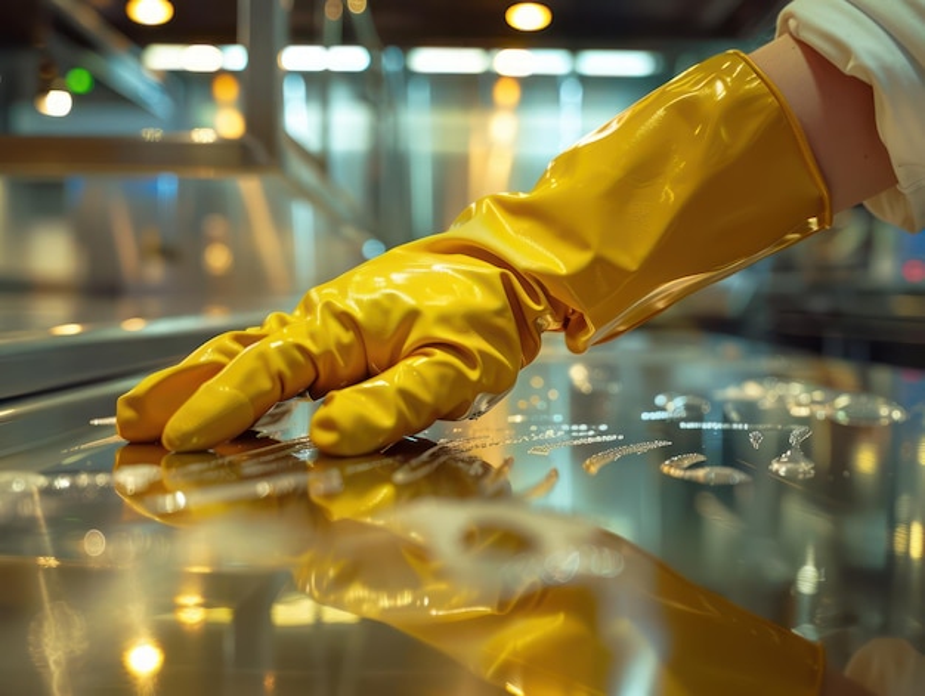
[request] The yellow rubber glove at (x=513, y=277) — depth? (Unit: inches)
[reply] 21.0 in
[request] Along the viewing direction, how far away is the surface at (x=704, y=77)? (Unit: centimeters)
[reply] 54.0 cm
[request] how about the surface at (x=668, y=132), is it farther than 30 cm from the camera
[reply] yes
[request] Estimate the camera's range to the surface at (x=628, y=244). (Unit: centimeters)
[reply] 53.7 cm
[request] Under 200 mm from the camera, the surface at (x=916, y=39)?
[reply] no
